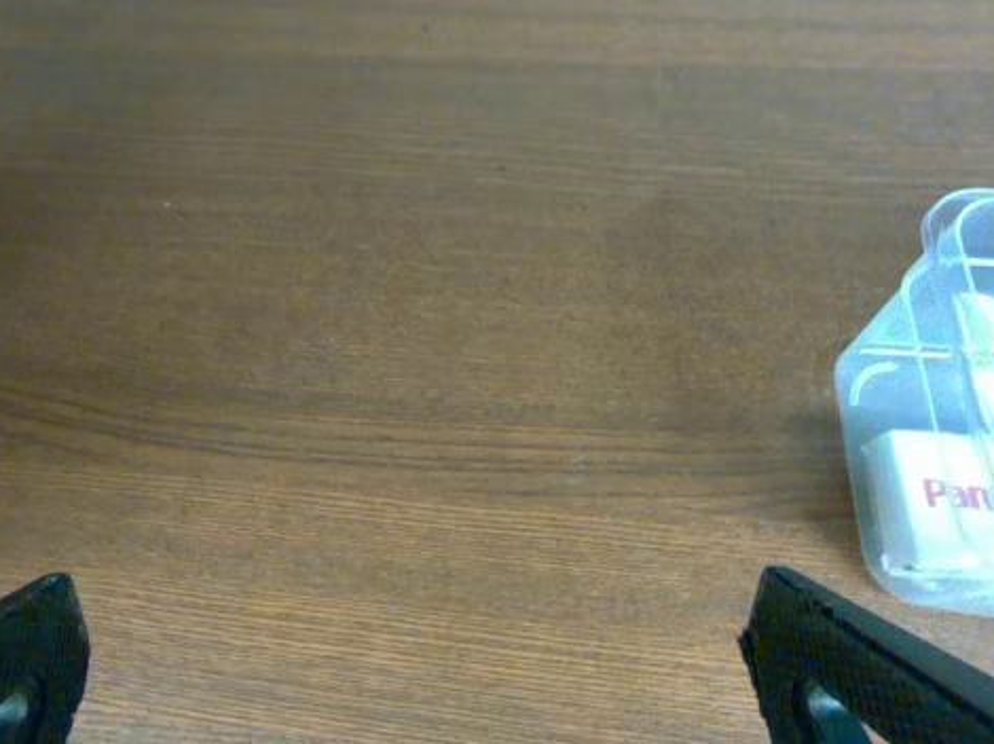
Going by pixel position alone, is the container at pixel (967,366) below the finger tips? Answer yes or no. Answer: No.
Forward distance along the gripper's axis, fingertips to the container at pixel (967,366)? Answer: 11.9 cm ahead.
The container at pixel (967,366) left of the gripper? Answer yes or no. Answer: No
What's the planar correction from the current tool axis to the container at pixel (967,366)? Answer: The gripper should go 17.0 cm to the right and 2.1 cm down.
